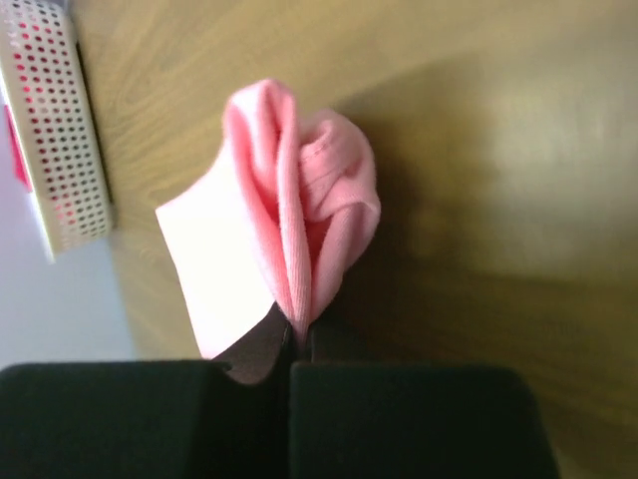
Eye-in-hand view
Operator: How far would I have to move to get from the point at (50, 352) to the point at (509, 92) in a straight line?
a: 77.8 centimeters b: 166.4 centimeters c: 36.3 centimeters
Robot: a
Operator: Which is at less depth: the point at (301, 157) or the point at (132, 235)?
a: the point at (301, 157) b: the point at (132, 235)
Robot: a
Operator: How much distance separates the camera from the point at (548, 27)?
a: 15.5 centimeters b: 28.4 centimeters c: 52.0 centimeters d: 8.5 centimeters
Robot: d
